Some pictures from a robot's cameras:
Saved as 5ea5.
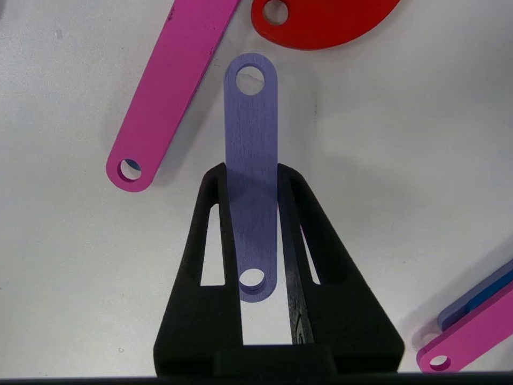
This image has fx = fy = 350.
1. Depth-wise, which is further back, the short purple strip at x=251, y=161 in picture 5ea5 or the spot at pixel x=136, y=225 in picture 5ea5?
spot at pixel x=136, y=225 in picture 5ea5
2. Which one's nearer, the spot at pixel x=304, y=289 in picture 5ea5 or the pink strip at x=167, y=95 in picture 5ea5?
spot at pixel x=304, y=289 in picture 5ea5
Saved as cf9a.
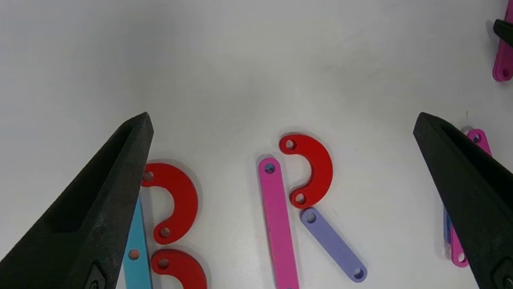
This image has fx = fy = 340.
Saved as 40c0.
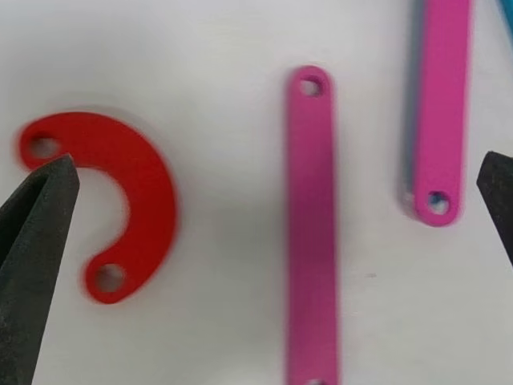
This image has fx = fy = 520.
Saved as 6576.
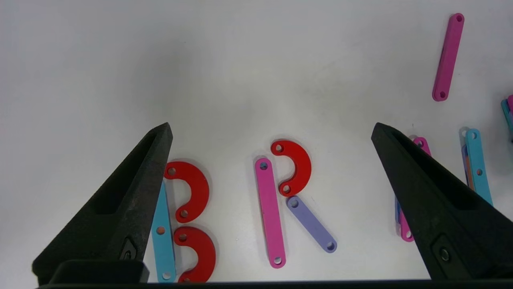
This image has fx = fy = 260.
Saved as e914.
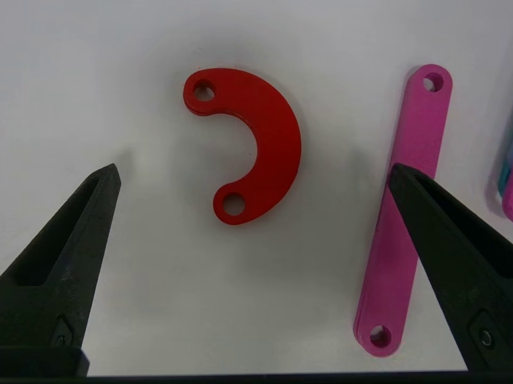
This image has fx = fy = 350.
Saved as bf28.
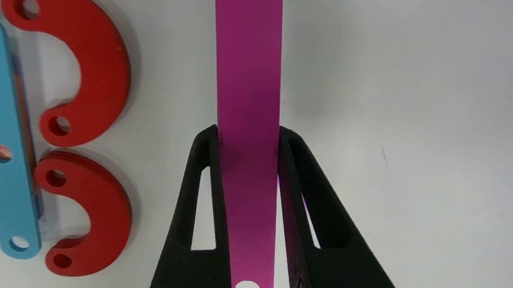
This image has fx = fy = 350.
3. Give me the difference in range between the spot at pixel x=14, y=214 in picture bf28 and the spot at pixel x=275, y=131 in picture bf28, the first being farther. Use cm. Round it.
4
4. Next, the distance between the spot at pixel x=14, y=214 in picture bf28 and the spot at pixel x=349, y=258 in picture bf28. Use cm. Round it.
16
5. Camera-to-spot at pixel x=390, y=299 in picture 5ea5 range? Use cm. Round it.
17
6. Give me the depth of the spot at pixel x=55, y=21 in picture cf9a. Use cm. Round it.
29
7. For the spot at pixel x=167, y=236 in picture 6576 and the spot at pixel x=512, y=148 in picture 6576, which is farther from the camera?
spot at pixel x=512, y=148 in picture 6576
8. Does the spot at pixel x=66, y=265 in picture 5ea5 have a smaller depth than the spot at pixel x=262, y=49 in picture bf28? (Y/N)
N.
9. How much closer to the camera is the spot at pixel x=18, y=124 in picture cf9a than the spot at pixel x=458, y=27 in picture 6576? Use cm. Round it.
7
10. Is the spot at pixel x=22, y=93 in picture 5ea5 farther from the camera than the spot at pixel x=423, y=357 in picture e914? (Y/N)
N.
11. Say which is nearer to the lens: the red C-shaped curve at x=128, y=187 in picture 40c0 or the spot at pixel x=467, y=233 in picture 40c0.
red C-shaped curve at x=128, y=187 in picture 40c0
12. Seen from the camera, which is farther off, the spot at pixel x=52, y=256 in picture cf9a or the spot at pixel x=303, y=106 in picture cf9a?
spot at pixel x=303, y=106 in picture cf9a
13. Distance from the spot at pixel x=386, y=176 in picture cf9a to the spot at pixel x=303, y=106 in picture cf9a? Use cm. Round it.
11
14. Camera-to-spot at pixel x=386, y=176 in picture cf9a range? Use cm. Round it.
33
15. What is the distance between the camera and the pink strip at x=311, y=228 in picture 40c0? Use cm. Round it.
19
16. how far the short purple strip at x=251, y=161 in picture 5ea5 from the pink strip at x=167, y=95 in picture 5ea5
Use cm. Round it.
4
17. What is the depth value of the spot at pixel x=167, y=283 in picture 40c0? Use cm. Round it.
18
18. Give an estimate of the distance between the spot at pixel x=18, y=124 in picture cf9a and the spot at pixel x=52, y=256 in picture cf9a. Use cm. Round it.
27
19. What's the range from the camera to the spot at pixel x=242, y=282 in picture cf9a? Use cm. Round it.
31
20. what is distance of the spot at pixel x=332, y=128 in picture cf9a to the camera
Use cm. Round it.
32
